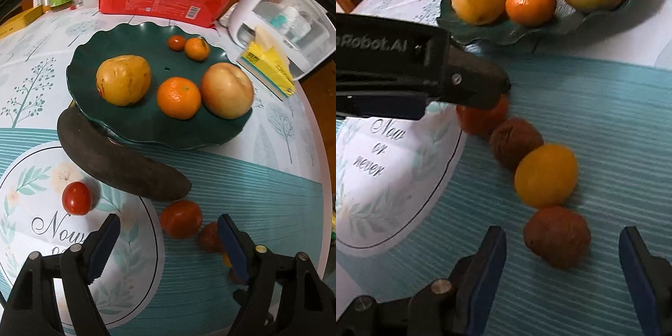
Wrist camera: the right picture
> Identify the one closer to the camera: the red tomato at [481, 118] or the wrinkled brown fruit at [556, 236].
Should be the wrinkled brown fruit.
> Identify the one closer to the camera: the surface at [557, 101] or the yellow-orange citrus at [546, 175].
Should be the yellow-orange citrus at [546, 175].
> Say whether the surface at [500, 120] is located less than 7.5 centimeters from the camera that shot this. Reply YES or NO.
NO
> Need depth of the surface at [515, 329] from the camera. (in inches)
I'd estimate 5.3 inches.
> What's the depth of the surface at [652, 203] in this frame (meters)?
Looks like 0.133 meters.
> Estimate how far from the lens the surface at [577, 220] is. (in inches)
Depth: 4.9 inches.
